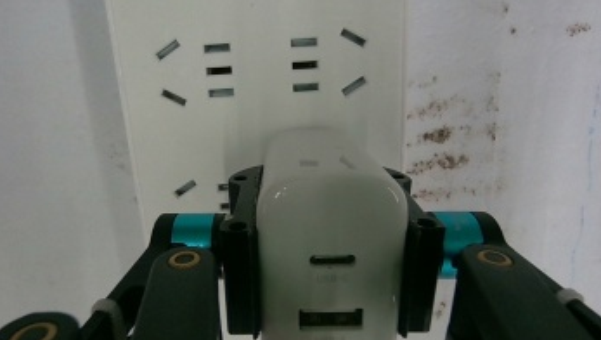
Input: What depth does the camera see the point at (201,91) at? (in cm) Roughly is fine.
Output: ~11 cm
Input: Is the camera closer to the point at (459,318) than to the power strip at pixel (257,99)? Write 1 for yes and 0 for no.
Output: 1
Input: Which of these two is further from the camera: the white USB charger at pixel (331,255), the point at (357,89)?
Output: The point at (357,89)
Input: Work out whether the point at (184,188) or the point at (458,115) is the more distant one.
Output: The point at (458,115)
